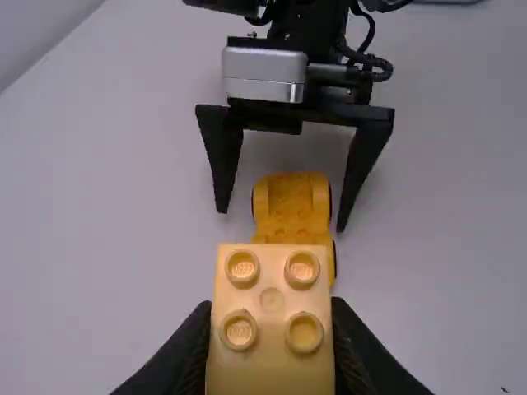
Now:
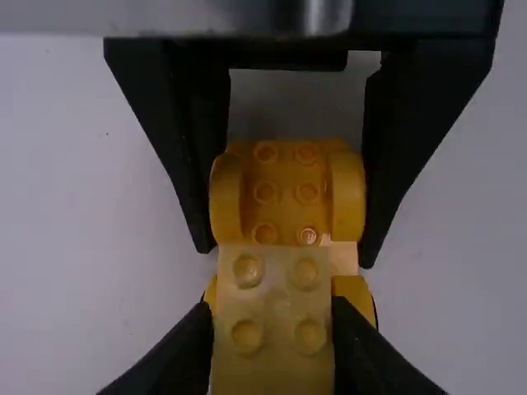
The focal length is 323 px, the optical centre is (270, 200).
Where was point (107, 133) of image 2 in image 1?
[191, 172]
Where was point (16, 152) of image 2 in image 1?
[143, 176]
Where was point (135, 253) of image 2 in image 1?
[191, 233]
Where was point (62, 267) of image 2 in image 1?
[153, 234]
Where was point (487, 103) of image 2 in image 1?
[406, 181]
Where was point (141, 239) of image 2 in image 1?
[196, 226]
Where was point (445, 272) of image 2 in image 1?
[358, 268]
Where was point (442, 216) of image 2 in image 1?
[364, 238]
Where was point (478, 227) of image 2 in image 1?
[384, 247]
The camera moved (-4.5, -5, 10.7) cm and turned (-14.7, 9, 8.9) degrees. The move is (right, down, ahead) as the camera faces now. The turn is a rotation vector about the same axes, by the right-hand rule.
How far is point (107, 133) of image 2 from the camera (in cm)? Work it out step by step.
Match in image 1: (191, 172)
Lens distortion: small
Without the rotation = (191, 172) rotated by (14.7, -9, -8.9) degrees = (118, 99)
Parallax in y = 99 − 133 = -34 px
Pixels from centre = 99 − 200 = -101 px
Depth = (focal length × move down − pixels from centre × move ahead) ÷ parallax = (323 × (-5) − (-101) × 10.7) ÷ (-34) = (-1615 − (-1080.7)) ÷ (-34) = -534.3 ÷ (-34) = 15.7 cm
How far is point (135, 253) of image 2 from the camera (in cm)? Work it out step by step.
Match in image 1: (191, 233)
Lens distortion: small
Without the rotation = (191, 233) rotated by (14.7, -9, -8.9) degrees = (134, 166)
Parallax in y = 166 − 253 = -87 px
Pixels from centre = 166 − 200 = -34 px
Depth = (focal length × move down − pixels from centre × move ahead) ÷ parallax = (323 × (-5) − (-34) × 10.7) ÷ (-87) = (-1615 − (-363.8)) ÷ (-87) = -1251.2 ÷ (-87) = 14.4 cm
